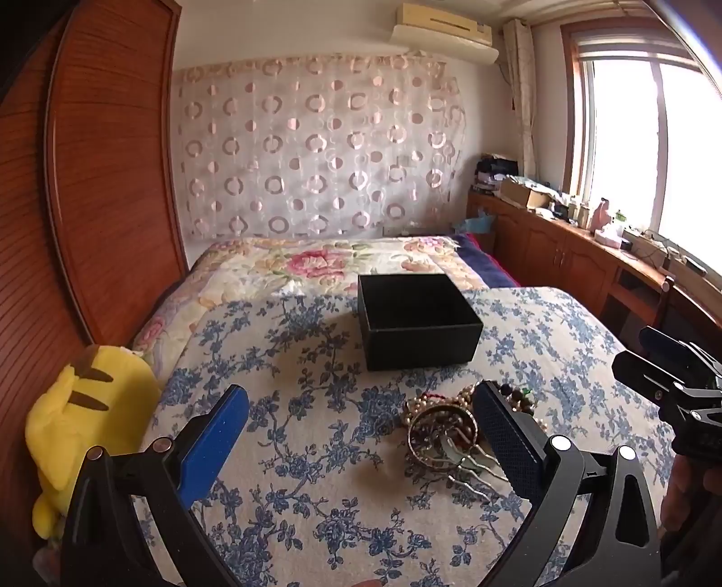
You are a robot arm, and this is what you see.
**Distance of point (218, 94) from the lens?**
141.7 centimetres.

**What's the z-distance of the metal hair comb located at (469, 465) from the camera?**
20.1 centimetres.

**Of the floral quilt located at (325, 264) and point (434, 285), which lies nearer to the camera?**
Point (434, 285).

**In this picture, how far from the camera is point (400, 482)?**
19.2 centimetres.

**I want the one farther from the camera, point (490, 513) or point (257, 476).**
Point (257, 476).

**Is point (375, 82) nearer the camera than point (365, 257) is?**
Nope.

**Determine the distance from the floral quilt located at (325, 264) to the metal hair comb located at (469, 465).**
113.4 centimetres.

